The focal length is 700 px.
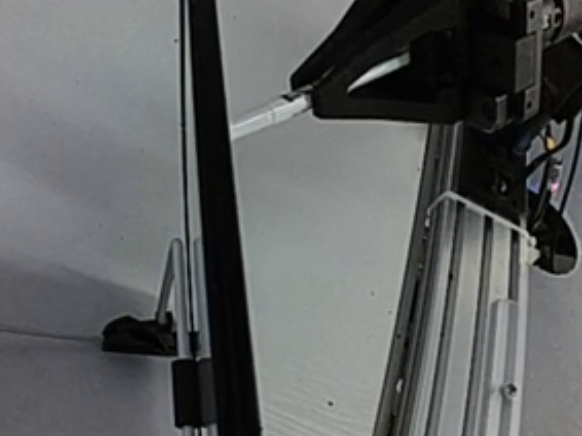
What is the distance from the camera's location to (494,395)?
0.494 metres

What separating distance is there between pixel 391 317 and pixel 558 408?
0.523 ft

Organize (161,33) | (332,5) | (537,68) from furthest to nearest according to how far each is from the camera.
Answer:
(332,5) > (161,33) > (537,68)

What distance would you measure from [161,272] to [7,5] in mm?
272

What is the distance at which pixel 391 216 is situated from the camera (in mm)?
571

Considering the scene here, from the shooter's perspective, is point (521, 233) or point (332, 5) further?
point (332, 5)

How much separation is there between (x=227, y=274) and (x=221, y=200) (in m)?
0.013

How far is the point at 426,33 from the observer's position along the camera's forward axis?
0.995ft

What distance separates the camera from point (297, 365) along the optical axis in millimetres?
455

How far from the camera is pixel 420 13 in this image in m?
0.292

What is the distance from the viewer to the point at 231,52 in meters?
0.606

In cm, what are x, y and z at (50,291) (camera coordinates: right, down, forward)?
(-14.7, 4.5, 41.1)

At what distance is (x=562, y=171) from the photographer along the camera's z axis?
0.710m

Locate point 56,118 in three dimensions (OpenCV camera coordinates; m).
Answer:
(-0.170, -0.072, 0.487)

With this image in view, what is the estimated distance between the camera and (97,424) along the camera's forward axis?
0.376 m

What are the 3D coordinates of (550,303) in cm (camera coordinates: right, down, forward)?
(22.7, 7.5, 58.4)

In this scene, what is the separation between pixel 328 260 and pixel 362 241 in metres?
0.041

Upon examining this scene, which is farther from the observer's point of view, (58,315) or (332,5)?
(332,5)

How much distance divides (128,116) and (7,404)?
0.793 feet

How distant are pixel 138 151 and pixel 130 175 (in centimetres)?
2.4

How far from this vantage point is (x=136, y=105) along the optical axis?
52.6 cm

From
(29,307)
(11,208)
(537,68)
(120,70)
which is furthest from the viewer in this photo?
(120,70)

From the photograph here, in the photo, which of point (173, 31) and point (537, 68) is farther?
point (173, 31)
